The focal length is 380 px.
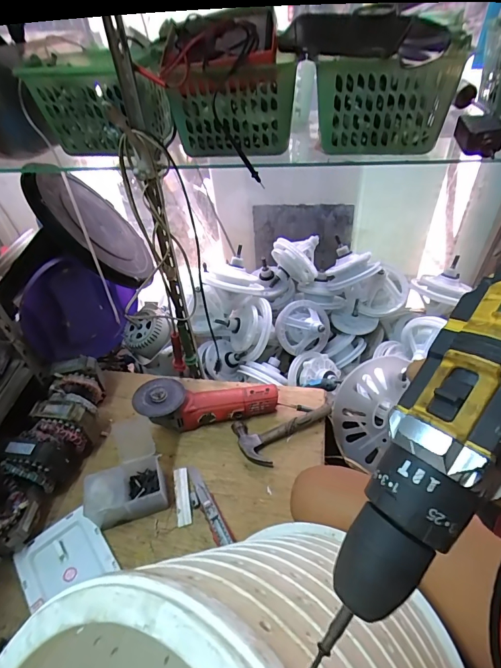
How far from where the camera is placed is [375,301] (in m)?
1.049

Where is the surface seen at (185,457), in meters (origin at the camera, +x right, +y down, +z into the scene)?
(-0.130, 0.244, 0.749)

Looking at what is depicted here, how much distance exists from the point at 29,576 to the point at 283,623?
56.7 cm

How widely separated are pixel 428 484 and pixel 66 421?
682 mm

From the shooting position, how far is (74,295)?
2.847 ft

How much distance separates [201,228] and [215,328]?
0.923ft

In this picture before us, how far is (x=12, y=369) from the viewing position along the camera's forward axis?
0.803 meters

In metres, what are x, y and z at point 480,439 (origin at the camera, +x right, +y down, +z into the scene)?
(0.103, 0.047, 0.170)

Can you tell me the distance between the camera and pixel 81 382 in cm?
77.3

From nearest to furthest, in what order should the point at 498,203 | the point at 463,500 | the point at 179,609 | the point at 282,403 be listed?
the point at 463,500, the point at 179,609, the point at 282,403, the point at 498,203

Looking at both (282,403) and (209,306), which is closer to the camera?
(282,403)

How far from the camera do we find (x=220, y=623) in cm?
20.2

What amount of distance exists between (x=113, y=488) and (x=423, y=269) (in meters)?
2.602

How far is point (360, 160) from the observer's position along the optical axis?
56.5 cm

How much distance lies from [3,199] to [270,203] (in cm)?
86.1

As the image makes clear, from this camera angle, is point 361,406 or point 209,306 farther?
point 209,306

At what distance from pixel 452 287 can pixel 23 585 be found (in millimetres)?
1091

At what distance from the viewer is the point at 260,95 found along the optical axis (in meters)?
0.507

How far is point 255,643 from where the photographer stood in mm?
196

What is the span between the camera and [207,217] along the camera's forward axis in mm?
1034

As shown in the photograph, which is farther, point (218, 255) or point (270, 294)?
point (218, 255)

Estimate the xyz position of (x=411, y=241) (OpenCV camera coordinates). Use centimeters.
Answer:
(44.8, -25.7, 105.1)

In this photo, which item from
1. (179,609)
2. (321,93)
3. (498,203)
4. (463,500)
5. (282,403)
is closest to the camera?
(463,500)
